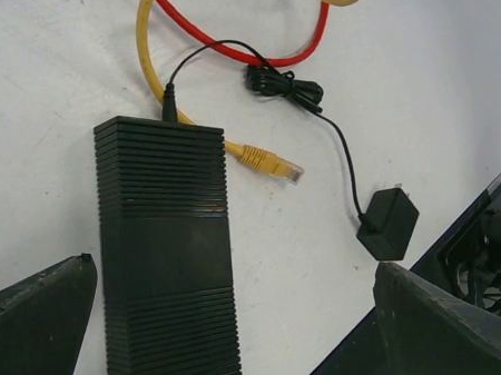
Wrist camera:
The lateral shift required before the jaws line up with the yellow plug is 0.3 inches to the right.
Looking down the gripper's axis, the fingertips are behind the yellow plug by 5.6 inches.
